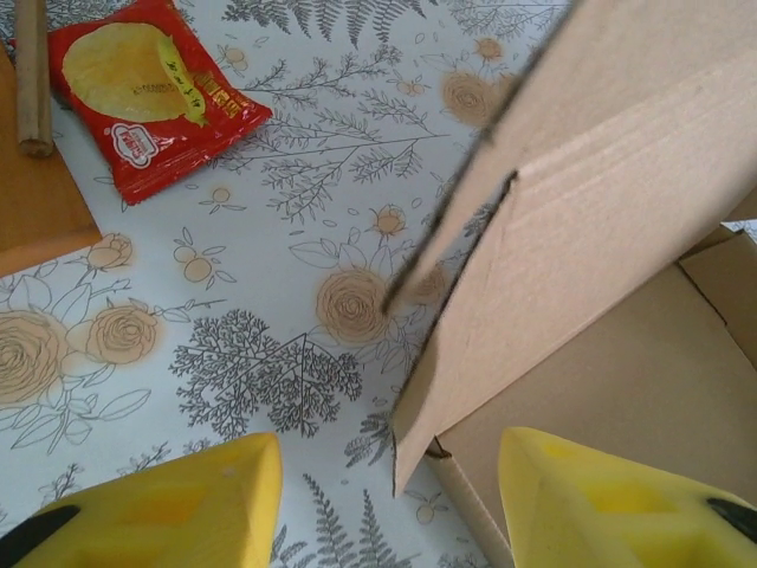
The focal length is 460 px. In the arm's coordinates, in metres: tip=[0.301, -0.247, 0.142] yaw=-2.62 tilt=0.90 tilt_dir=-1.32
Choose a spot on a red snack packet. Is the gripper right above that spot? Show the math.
Red snack packet: at (142, 89)
Spot straight below the gripper: (302, 471)
Offset right in the image: about -0.092 m
Offset up in the image: about 0.173 m
Image right, in the arm's axes = (cos(yaw), sin(yaw)) = (cos(-2.62), sin(-2.62)) = (-0.867, -0.498)
Image up, in the arm's axes = (-sin(yaw), cos(yaw)) = (0.498, -0.867)
Move = offset right * image right + offset up * image up = -0.092 * (-0.867, -0.498) + 0.173 * (0.498, -0.867) = (0.166, -0.104) m
New position = tip + move = (0.301, -0.247) + (0.166, -0.104) = (0.467, -0.351) m
Distance to move = sqrt(0.166^2 + (-0.104)^2) = 0.196 m
Lined up (within 0.02 m)? 0.196 >= 0.02, so no
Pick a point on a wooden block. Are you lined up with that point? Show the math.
Wooden block: at (36, 201)
Spot straight below the gripper: (302, 471)
Offset right in the image: about -0.121 m
Offset up in the image: about 0.104 m
Image right, in the arm's axes = (cos(yaw), sin(yaw)) = (cos(-2.62), sin(-2.62)) = (-0.867, -0.498)
Image up, in the arm's axes = (-sin(yaw), cos(yaw)) = (0.498, -0.867)
Move = offset right * image right + offset up * image up = -0.121 * (-0.867, -0.498) + 0.104 * (0.498, -0.867) = (0.157, -0.030) m
New position = tip + move = (0.301, -0.247) + (0.157, -0.030) = (0.458, -0.277) m
Distance to move = sqrt(0.157^2 + (-0.030)^2) = 0.160 m
Lined up (within 0.02 m)? 0.160 >= 0.02, so no
